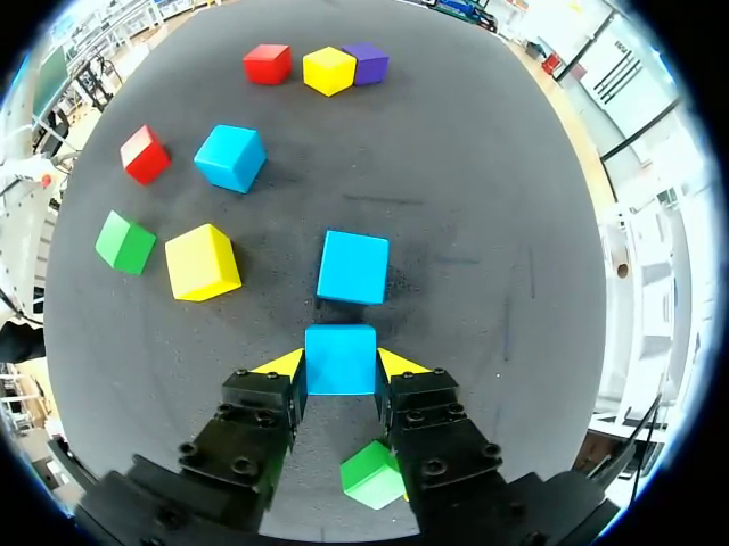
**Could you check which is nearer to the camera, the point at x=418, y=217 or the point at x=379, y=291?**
The point at x=379, y=291

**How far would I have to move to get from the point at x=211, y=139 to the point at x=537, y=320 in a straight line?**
10.3in

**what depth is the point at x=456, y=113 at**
6.8in

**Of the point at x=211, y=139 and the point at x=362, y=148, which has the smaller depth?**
The point at x=211, y=139

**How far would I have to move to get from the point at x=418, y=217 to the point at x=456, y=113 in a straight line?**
4.9in

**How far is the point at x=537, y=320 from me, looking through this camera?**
5.7in

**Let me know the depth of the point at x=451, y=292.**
5.5in

